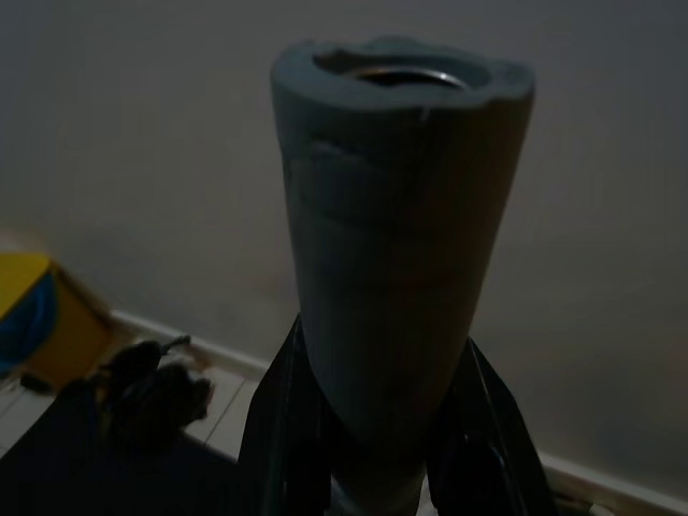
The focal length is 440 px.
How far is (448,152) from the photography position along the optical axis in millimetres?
51

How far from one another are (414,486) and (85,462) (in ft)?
3.15

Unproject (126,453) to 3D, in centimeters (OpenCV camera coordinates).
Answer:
(-41.9, 36.7, 81.7)

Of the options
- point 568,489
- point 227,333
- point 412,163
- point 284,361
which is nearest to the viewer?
point 412,163

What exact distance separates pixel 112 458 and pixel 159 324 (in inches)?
10.24

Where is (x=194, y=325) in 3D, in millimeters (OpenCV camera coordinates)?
(-289, 125, 818)

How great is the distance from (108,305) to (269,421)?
997 millimetres

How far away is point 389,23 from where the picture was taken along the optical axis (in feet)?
0.89

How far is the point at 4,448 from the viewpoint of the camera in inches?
34.18

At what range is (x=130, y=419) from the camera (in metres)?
0.80

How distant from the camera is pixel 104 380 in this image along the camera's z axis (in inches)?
32.83

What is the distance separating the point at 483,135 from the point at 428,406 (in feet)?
0.13

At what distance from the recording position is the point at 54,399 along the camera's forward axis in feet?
3.00

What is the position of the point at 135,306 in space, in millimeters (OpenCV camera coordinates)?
(-425, 97, 870)

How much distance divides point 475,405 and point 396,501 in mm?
33

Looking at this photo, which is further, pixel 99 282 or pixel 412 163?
pixel 99 282

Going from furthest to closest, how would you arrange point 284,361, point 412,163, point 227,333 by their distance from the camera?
point 227,333, point 284,361, point 412,163

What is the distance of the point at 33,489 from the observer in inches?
31.85

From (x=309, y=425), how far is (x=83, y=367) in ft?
3.58

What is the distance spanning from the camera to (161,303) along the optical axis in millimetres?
811

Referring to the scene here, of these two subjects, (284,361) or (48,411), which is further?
(48,411)

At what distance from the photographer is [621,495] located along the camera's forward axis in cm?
51.5

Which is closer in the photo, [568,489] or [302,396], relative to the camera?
[302,396]
